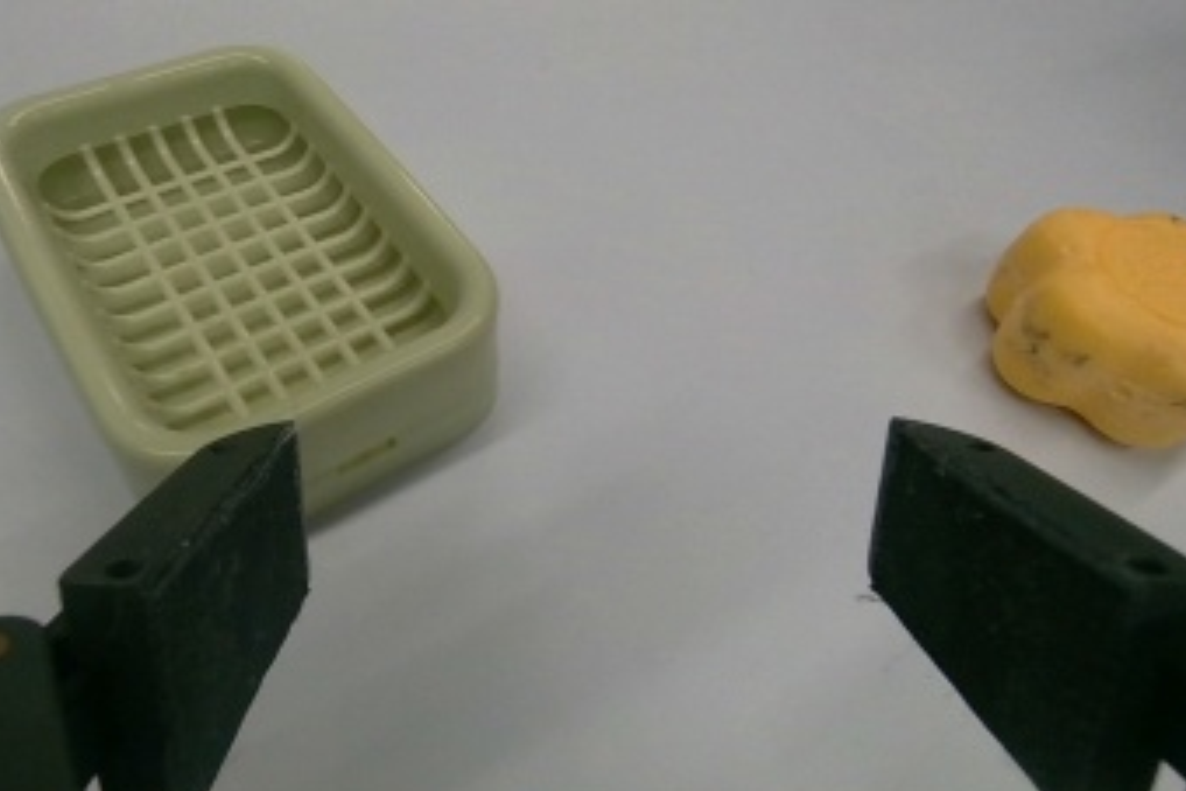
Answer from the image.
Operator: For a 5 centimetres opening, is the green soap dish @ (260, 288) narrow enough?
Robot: No.
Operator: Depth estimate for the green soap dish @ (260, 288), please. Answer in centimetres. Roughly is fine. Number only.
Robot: 18
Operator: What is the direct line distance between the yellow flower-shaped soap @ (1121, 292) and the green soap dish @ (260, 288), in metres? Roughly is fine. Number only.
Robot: 0.20
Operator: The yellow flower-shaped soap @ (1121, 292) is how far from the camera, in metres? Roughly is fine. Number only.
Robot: 0.18
